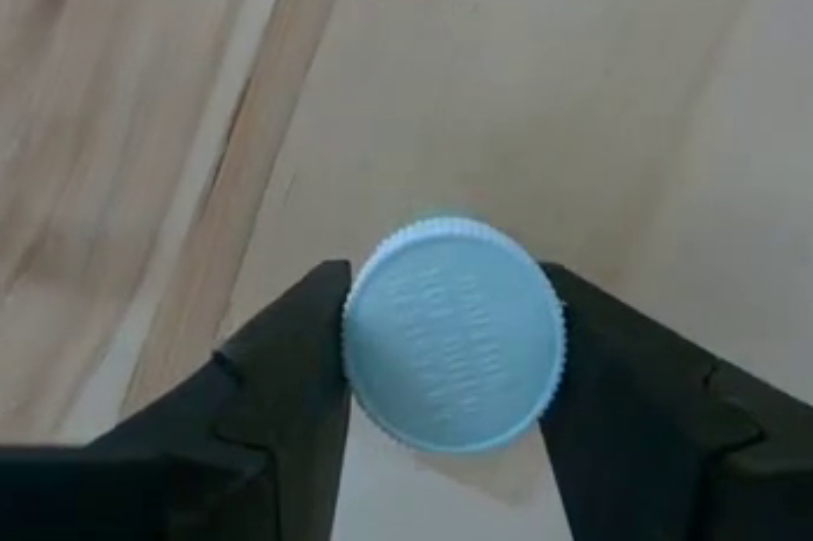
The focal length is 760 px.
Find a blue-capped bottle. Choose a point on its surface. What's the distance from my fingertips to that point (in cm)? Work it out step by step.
Where the fingertips would meet: at (452, 300), depth ~ 11.0 cm
Blue-capped bottle: at (448, 333), depth ~ 8.9 cm
Forward = object depth - fingertip depth = 8.9 - 11.0 = -2.1 cm
Right of the fingertips ~ -0.2 cm
Down from the fingertips ~ 0.0 cm
Straight-line distance = sqrt(forward**2 + right**2 + down**2) = sqrt((-2.1)**2 + (-0.2)**2 + 0.0**2) = 2.1 cm
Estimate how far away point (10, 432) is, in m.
0.174
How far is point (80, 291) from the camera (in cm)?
17.1
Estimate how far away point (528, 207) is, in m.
0.159
